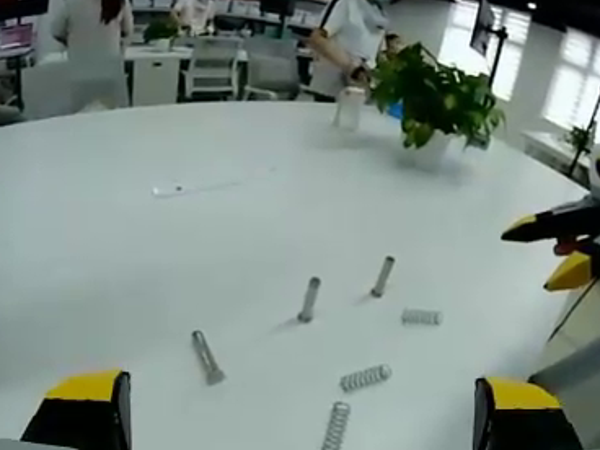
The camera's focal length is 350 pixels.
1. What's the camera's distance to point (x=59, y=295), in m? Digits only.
0.321
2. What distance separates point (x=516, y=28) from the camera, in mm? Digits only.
4179
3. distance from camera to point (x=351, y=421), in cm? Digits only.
27.4
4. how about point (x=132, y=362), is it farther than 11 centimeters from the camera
yes
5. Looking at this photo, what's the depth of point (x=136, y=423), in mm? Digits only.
231
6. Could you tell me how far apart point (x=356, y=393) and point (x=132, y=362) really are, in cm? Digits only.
21.6
